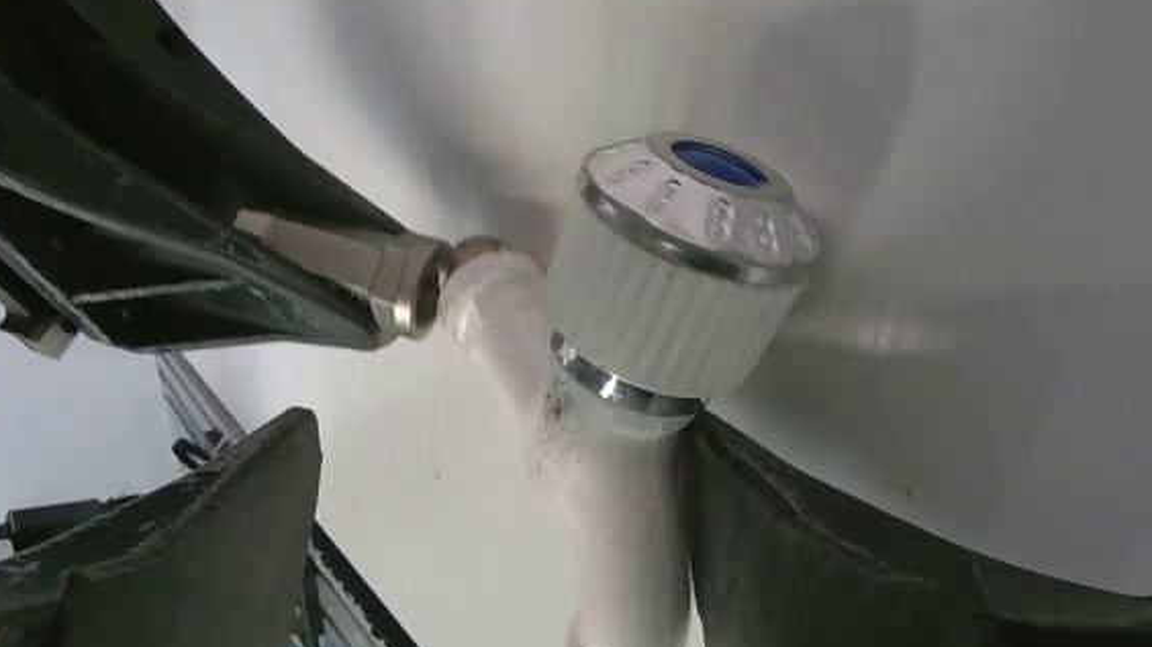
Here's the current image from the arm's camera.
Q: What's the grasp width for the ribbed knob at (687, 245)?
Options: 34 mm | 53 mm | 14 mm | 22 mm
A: 34 mm
